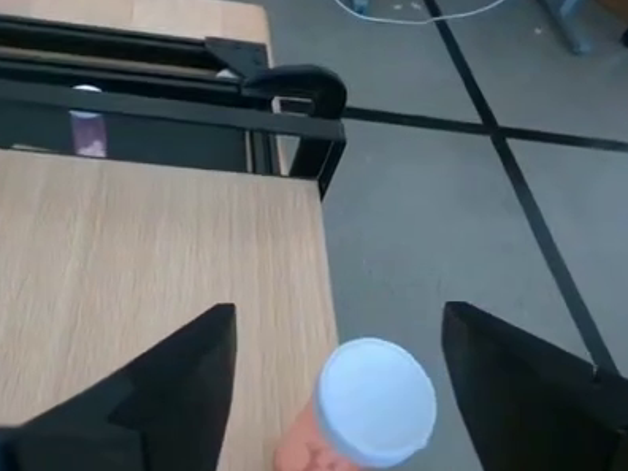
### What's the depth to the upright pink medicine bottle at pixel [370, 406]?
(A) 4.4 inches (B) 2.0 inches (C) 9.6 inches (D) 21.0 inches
A

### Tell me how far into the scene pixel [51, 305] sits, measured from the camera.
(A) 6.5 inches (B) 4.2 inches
A

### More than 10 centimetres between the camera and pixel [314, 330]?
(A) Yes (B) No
A

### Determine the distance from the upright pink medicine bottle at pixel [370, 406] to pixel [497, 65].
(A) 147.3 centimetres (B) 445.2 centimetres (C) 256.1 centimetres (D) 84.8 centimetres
C

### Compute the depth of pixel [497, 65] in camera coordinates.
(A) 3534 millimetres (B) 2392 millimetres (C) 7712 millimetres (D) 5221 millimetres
B

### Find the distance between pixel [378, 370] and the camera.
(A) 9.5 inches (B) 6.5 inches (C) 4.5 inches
C

